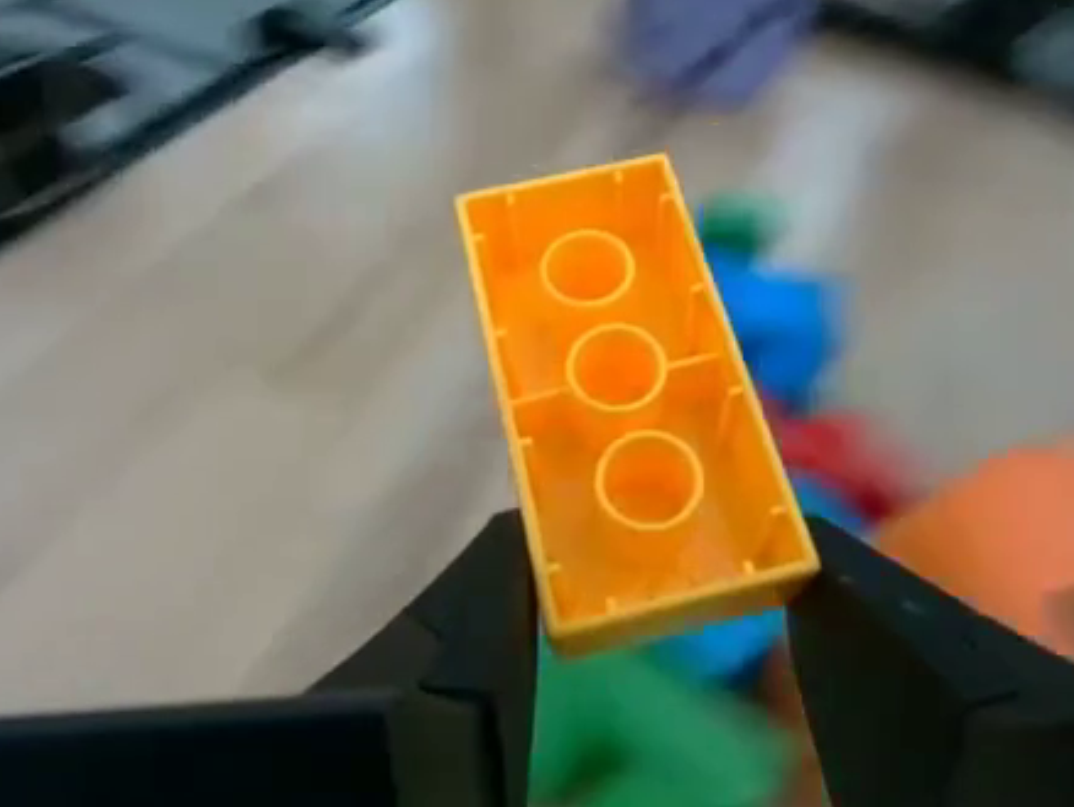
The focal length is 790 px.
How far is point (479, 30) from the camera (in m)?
0.451
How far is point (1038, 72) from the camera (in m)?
0.533
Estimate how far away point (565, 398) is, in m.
0.098
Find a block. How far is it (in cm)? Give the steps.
Location: (670, 545)
Endpoints: (507, 427), (746, 373)
Size in pixels = √((746 − 507)² + (427 − 373)²) = 245 px
Real size ≈ 3.0 cm
Distance = focal length × real size ÷ size in pixels = 790 × 3.0 ÷ 245 = 9.7 cm
